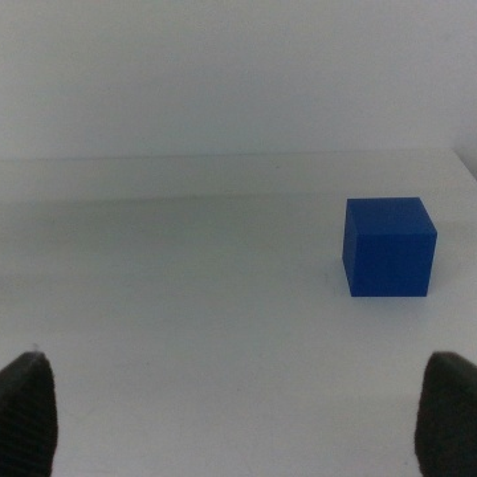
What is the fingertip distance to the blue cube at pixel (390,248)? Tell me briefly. Approximately 30 centimeters.
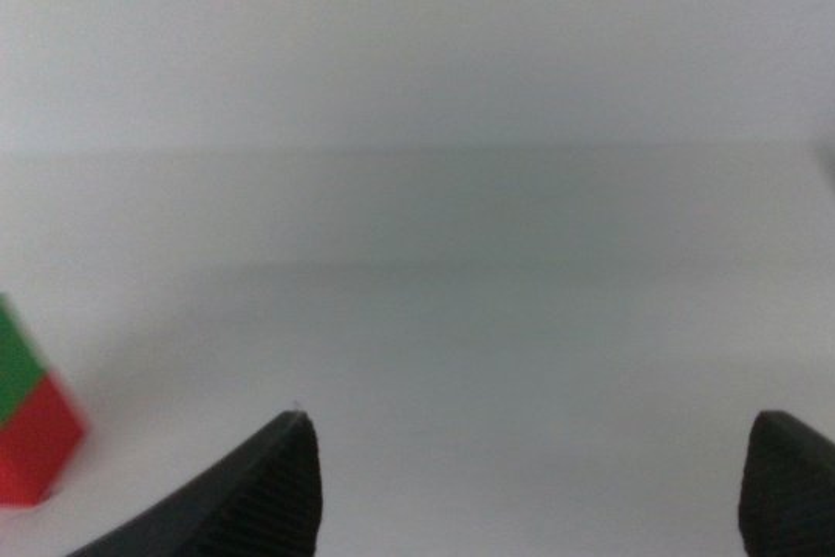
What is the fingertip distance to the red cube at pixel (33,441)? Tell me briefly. Approximately 34 centimeters.
